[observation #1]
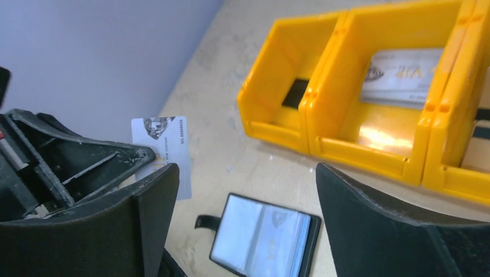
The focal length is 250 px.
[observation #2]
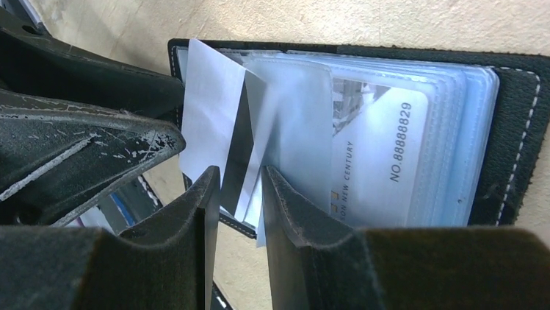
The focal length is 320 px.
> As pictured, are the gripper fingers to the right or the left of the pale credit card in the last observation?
Left.
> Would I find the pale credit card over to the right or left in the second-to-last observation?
Left.
